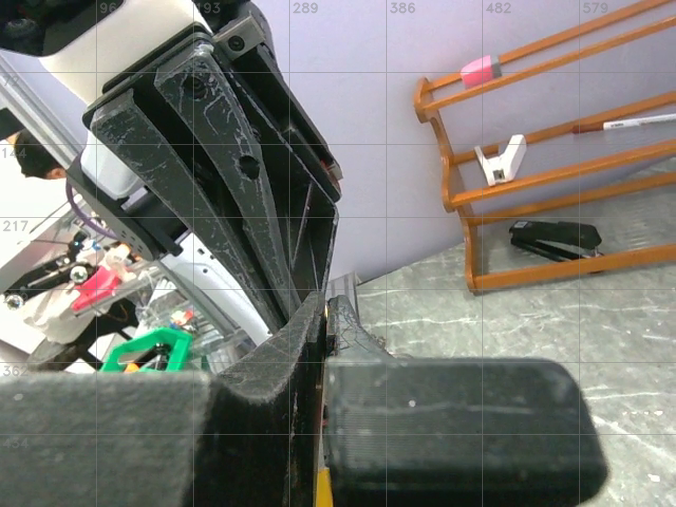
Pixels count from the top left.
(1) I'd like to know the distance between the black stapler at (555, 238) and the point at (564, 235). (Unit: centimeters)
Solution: 1.8 cm
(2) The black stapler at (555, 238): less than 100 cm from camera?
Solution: Yes
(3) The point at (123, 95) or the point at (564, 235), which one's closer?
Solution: The point at (123, 95)
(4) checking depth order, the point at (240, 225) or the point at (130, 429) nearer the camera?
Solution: The point at (130, 429)
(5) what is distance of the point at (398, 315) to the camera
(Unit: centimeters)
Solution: 71.9 cm
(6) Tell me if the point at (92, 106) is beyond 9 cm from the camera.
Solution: Yes
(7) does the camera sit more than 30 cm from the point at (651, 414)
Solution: Yes
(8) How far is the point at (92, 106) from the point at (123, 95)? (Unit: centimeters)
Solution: 1.8 cm
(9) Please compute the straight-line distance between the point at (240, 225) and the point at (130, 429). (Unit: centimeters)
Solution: 14.4 cm
